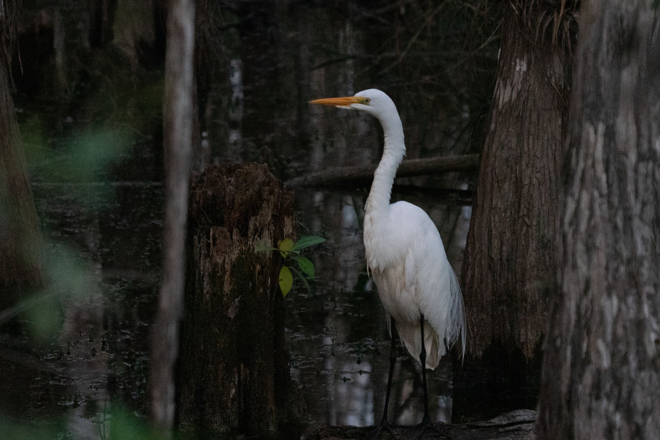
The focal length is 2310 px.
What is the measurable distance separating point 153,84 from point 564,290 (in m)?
17.0

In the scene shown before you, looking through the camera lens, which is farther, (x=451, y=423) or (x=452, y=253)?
(x=452, y=253)

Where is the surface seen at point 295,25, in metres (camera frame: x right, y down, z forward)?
(-0.47, -2.64, 31.23)

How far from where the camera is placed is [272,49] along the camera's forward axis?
1120 inches

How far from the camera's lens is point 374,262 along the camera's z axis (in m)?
11.0

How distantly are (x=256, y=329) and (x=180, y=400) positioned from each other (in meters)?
0.54

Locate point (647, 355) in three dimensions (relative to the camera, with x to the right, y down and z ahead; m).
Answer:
(0.90, 0.38, 6.54)

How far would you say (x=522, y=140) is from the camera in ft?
38.9

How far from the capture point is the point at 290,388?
11184mm

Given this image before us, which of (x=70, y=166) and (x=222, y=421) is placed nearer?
(x=70, y=166)

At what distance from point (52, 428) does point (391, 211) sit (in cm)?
225

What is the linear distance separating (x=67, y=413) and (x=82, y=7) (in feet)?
67.8

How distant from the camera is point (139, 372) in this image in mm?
12097

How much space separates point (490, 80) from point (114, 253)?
13.2ft

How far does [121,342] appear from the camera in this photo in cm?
1292

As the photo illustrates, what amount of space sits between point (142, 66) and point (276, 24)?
274 inches

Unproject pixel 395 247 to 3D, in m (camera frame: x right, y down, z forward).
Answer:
(0.31, 0.13, 10.79)

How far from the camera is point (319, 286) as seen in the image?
14.9 m

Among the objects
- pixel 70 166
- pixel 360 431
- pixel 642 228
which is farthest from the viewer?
pixel 360 431

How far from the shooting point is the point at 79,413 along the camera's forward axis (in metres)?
11.2

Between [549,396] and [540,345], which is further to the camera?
[540,345]

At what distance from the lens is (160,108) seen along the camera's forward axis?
18959 mm

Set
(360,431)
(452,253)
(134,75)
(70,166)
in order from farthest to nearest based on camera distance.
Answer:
1. (134,75)
2. (452,253)
3. (360,431)
4. (70,166)
